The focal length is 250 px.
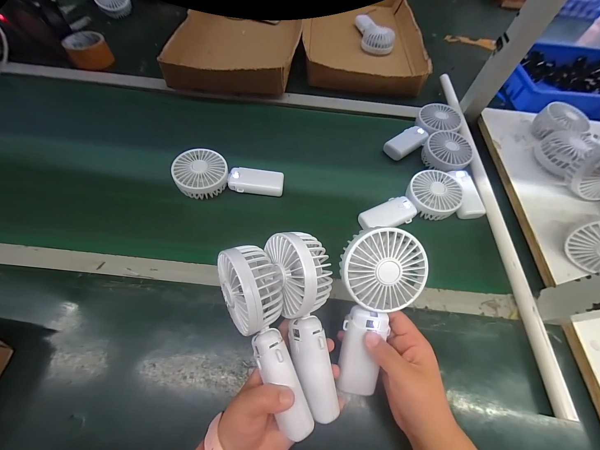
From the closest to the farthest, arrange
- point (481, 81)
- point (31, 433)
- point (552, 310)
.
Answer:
point (31, 433)
point (552, 310)
point (481, 81)

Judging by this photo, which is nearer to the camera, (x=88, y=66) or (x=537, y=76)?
(x=88, y=66)

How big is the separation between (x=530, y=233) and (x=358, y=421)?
394mm

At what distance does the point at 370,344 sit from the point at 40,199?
72.6 centimetres

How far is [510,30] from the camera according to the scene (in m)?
0.441

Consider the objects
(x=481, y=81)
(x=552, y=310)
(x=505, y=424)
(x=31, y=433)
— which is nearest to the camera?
(x=31, y=433)

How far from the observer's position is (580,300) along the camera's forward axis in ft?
0.981

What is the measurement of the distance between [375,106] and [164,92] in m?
0.495

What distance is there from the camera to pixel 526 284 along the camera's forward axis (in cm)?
36.2

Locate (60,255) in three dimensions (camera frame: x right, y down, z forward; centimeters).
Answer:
(-40.5, 5.2, 42.7)

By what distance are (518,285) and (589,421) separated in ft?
0.544

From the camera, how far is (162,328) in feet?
1.059

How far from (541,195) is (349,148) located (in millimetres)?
352

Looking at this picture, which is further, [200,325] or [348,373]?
[200,325]

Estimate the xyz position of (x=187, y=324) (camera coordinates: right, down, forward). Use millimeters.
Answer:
(-147, 129, 328)

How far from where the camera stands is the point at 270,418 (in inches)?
9.71

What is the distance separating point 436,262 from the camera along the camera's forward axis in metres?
0.494

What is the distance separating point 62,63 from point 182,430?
84.1 cm

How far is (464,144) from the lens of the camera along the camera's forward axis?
48.5cm

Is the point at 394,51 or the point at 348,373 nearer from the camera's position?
the point at 348,373

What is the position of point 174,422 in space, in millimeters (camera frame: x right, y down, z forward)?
(-143, 224, 286)

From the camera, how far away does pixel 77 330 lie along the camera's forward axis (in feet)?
1.022

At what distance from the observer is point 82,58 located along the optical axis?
595mm
